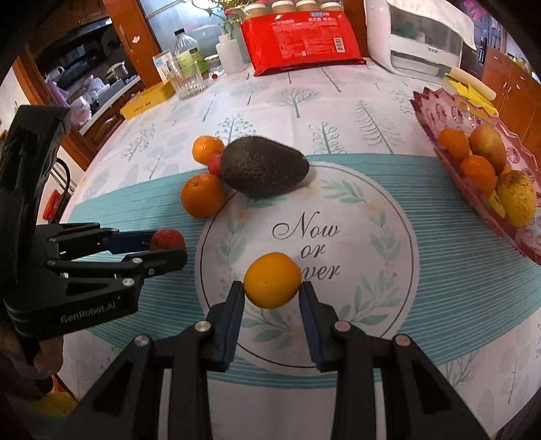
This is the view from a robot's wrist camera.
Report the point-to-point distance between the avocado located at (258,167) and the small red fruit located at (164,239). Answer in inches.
It's about 4.0 in.
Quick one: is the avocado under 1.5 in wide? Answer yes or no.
No.
